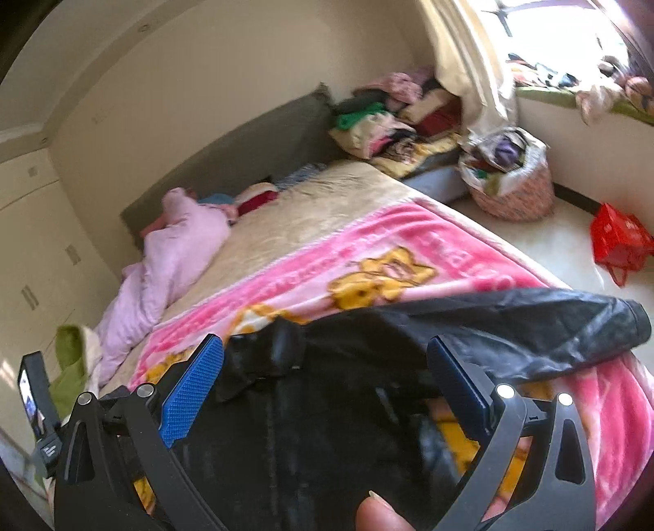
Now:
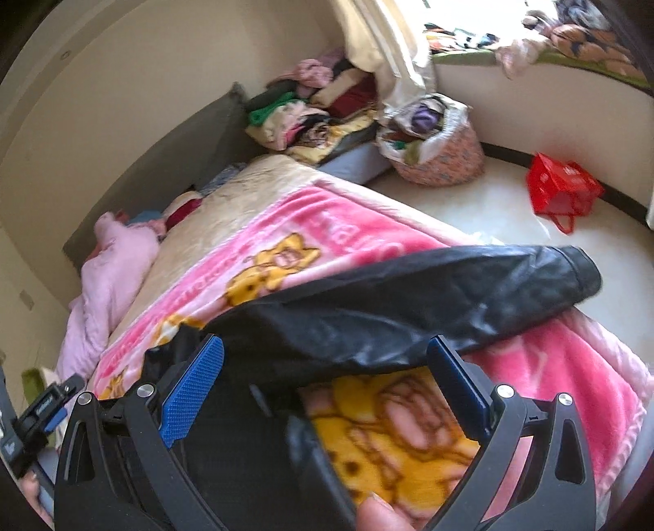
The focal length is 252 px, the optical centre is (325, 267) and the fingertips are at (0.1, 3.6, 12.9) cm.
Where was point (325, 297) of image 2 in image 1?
[452, 316]
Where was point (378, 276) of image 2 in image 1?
[499, 304]
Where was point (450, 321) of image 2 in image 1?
[553, 348]
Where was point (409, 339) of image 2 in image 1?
[525, 359]
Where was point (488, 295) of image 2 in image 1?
[580, 331]
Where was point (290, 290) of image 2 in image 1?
[412, 303]
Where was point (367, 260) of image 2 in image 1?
[485, 288]
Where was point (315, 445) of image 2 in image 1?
[443, 445]
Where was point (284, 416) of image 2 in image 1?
[417, 419]
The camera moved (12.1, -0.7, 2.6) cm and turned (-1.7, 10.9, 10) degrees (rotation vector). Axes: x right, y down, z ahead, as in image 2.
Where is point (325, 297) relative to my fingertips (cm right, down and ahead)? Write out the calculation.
In image 1: (452, 316)
Lens distortion: too large to triangulate
Depth ~ 30.8 cm
Right of the camera = (x - centre x) * depth / focal length = (325 - 325) * 30.8 / 252 = 0.0 cm
Down from the camera = (y - centre y) * depth / focal length = (297 - 267) * 30.8 / 252 = 3.7 cm
Offset = (right, down, depth) - fingertips = (0.0, 3.7, 30.8) - (0.1, 3.6, 12.9) = (-0.1, 0.1, 17.9) cm
If I closed now, would that point be between the fingertips? no
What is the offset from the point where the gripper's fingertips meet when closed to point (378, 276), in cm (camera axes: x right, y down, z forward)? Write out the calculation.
In image 1: (499, 304)
Lens distortion: too large to triangulate
Depth ~ 29.1 cm
Right of the camera = (x - centre x) * depth / focal length = (378 - 325) * 29.1 / 252 = 6.1 cm
Down from the camera = (y - centre y) * depth / focal length = (276 - 267) * 29.1 / 252 = 1.0 cm
Offset = (right, down, depth) - fingertips = (6.1, 1.0, 29.1) - (0.1, 3.6, 12.9) = (6.0, -2.6, 16.2) cm
If I closed now, would that point be between the fingertips? no
